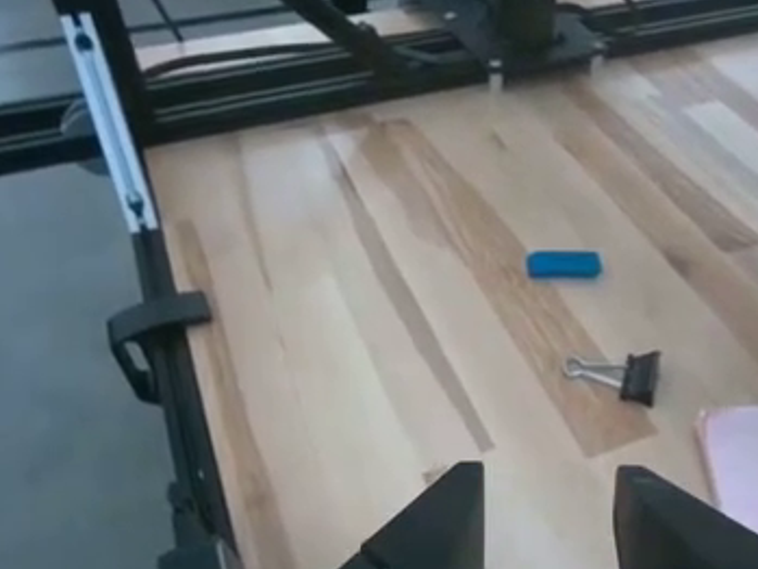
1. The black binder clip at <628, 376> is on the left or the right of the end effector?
right
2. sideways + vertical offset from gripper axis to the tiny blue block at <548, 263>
right by 32mm, down by 45mm
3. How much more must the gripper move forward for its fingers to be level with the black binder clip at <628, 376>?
296mm
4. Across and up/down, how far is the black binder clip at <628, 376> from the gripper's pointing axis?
right by 74mm, down by 94mm
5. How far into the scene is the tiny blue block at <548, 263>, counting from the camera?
483mm
